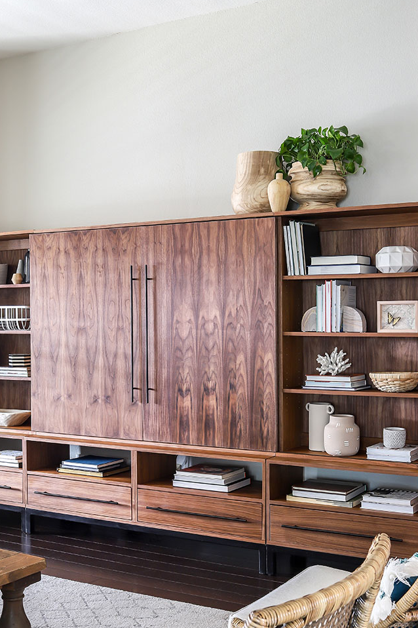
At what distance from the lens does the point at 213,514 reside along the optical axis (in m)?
4.10

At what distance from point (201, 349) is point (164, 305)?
348 millimetres

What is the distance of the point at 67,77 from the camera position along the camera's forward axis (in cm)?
527

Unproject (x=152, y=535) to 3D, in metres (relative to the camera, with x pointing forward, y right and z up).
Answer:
(4.59, -0.34, -1.32)

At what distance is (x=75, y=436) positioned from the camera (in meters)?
4.66

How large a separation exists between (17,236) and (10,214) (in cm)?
54

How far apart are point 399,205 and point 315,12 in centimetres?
136

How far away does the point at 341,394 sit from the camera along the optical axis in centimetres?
412

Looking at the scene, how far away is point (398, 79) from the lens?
13.6 feet

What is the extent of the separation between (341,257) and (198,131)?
1.37 m

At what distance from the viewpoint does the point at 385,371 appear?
4.13 metres

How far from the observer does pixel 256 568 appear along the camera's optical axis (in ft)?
13.2

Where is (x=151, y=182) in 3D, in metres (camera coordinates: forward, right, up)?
(4.92, -0.37, 0.83)

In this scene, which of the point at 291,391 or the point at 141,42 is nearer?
the point at 291,391

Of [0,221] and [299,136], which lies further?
[0,221]

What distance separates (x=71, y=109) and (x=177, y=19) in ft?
3.15

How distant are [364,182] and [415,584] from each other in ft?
9.04

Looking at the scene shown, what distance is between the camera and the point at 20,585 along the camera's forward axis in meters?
2.74

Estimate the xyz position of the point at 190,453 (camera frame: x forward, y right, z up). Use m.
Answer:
(4.17, -0.10, -0.75)

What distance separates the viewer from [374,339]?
13.6ft

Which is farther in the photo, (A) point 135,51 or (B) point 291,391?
(A) point 135,51
